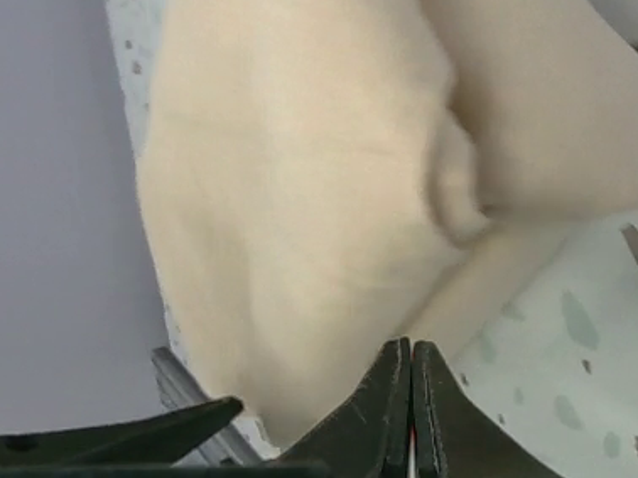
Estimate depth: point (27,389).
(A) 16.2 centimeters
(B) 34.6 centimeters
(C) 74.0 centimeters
C
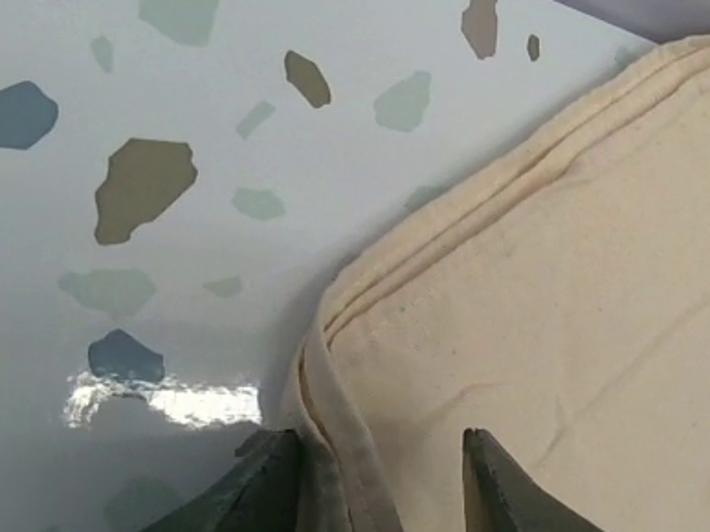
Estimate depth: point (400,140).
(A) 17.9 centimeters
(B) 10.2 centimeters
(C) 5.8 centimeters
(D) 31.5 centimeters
A
